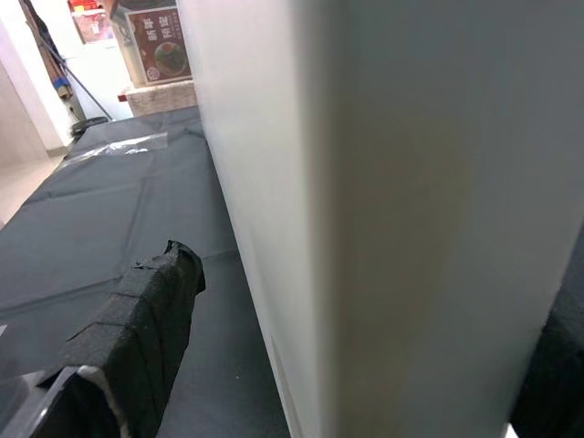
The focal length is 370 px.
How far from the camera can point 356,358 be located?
60mm

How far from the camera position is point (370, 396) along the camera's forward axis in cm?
6.4

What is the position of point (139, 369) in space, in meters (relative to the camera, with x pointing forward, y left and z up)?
(0.066, 0.028, -0.027)

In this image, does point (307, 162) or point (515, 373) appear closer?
point (307, 162)

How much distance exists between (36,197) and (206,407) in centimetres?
37.4

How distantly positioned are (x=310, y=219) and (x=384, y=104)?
18 millimetres

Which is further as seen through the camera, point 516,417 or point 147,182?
point 147,182

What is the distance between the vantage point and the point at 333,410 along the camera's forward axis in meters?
0.065

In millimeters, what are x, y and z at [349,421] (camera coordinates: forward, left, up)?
(67, -9, -36)

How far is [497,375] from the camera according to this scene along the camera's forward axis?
0.217 feet

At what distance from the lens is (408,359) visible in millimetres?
61

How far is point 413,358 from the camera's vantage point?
0.201 ft

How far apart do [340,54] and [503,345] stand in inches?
2.14

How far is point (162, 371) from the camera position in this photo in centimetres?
7.4

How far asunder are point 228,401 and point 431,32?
0.171 metres

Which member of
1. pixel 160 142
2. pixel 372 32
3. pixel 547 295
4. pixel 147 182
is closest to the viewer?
pixel 372 32

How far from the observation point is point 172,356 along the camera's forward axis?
0.258ft

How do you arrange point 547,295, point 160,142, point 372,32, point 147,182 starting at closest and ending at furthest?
1. point 372,32
2. point 547,295
3. point 147,182
4. point 160,142

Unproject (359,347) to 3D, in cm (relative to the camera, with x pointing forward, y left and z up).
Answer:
(6.0, -1.0, -2.1)

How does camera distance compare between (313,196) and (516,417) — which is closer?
(313,196)

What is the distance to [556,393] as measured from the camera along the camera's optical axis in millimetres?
63

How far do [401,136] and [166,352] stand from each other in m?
0.062

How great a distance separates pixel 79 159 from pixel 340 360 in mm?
562
